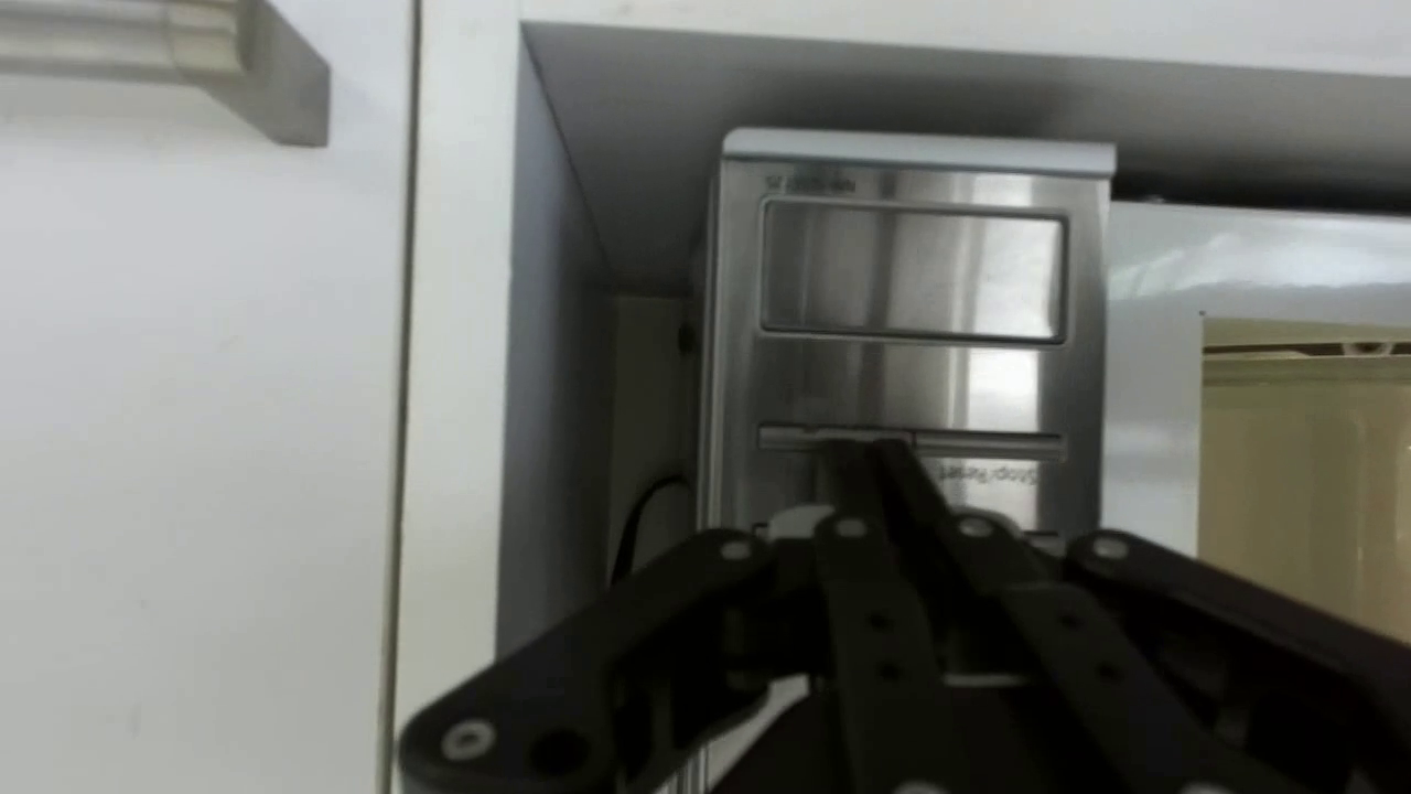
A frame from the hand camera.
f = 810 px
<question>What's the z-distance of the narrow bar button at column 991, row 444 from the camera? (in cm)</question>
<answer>17.6 cm.</answer>
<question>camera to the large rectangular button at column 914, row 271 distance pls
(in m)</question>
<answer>0.175 m.</answer>
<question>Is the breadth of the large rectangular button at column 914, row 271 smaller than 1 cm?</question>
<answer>No.</answer>
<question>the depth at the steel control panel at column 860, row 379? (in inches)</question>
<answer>6.9 in.</answer>
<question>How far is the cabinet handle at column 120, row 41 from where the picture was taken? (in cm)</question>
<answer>12.5 cm.</answer>
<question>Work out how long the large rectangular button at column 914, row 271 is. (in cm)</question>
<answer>6.7 cm.</answer>
